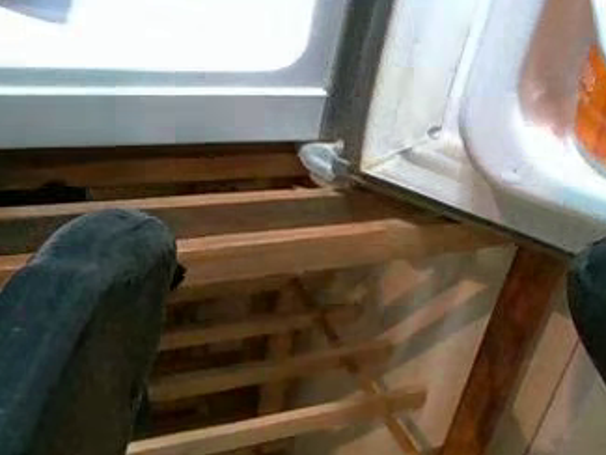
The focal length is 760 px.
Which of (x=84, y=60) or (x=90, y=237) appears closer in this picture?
(x=90, y=237)

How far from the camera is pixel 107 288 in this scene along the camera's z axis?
0.076m

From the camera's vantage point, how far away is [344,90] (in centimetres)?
28.7

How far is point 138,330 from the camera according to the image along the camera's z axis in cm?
8.9

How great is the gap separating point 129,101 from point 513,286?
0.191m

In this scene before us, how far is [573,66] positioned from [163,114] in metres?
0.157

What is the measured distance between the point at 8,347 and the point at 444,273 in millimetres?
373

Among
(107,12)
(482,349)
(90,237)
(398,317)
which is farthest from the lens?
(398,317)

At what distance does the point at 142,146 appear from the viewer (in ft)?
0.944

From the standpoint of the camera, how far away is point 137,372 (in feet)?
0.298

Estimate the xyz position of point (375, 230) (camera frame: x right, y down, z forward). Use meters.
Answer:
(0.025, 0.001, 0.263)

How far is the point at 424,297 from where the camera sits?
442mm

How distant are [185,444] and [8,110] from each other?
217 mm

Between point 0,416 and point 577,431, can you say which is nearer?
point 0,416

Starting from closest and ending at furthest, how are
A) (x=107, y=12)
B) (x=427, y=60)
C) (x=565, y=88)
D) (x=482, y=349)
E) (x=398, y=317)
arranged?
(x=565, y=88), (x=427, y=60), (x=107, y=12), (x=482, y=349), (x=398, y=317)

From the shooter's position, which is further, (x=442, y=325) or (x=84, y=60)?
(x=442, y=325)

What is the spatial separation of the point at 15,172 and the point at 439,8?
0.159 metres

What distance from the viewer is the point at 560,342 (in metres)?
0.354

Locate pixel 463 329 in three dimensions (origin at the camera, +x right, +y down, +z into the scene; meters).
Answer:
(0.086, 0.055, 0.404)

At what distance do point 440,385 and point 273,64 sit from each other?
0.726 ft

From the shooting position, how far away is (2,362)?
6.3 cm

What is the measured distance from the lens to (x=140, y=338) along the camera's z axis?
91 mm

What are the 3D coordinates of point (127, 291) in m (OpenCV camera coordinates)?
(-0.019, 0.007, 0.083)
